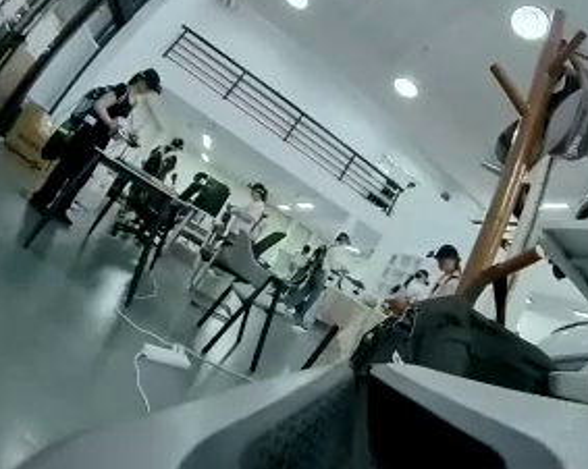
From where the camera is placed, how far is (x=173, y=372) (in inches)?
58.27

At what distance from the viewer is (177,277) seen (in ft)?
10.43

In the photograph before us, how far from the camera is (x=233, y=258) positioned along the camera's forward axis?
2068 mm

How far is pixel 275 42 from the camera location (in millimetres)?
5689

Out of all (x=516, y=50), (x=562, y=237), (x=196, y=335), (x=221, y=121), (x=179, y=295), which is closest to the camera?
(x=562, y=237)

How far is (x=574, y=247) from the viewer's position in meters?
0.65

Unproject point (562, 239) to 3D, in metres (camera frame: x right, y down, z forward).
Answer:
(0.704, 0.025, 0.647)

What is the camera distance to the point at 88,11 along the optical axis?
10.770 ft

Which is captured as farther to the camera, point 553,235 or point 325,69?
point 325,69

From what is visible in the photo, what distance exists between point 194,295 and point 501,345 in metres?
2.88

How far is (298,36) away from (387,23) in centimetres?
201.3

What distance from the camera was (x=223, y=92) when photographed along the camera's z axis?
18.039 feet

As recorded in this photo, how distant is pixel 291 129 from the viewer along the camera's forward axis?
5.82m

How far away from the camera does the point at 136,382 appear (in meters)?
1.24

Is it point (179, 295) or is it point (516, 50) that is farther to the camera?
point (516, 50)

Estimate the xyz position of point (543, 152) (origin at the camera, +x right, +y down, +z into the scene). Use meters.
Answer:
(0.365, -0.120, 0.363)

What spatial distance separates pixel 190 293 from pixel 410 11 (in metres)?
4.84

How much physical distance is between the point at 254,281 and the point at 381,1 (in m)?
4.63

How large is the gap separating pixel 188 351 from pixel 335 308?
3.441 feet

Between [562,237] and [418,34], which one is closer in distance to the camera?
[562,237]

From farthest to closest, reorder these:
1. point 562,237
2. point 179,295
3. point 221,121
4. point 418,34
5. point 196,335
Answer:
point 221,121 > point 418,34 > point 179,295 > point 196,335 > point 562,237

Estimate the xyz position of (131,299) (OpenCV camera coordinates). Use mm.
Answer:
(-1001, 405, 1879)

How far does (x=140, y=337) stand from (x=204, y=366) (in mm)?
385
